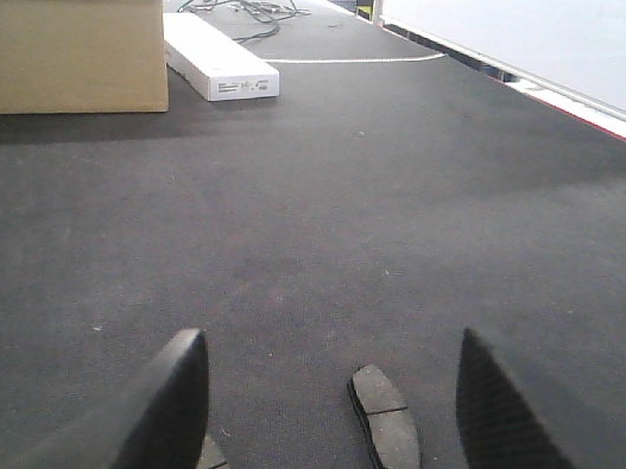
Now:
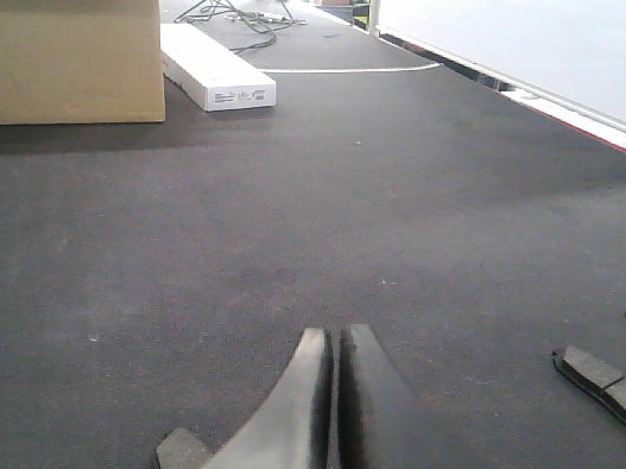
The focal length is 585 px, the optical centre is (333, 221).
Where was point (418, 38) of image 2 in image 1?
[422, 28]
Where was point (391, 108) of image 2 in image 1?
[395, 99]
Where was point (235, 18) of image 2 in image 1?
[239, 8]
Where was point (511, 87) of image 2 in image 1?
[515, 77]
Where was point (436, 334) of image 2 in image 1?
[439, 324]
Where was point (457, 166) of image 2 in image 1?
[461, 157]
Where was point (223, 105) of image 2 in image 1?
[227, 95]
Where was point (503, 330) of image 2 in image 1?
[506, 321]
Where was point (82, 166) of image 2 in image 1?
[85, 156]
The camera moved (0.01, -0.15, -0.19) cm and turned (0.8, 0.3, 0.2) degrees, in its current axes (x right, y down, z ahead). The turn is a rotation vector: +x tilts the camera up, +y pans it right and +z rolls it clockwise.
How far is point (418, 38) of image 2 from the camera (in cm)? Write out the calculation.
In image 1: (422, 28)
Lens distortion: small
Without the rotation = (422, 28) rotated by (-0.8, -0.3, -0.2) degrees = (418, 37)
Shift in y = 37 - 38 = -1 px, too small to triangulate
Estimated depth ≈ 171.0 cm
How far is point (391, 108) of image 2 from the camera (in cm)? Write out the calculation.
In image 1: (395, 99)
Lens distortion: small
Without the rotation = (395, 99) rotated by (-0.8, -0.3, -0.2) degrees = (391, 107)
Shift in y = 107 - 108 = -1 px, too small to triangulate
Estimated depth ≈ 117.2 cm
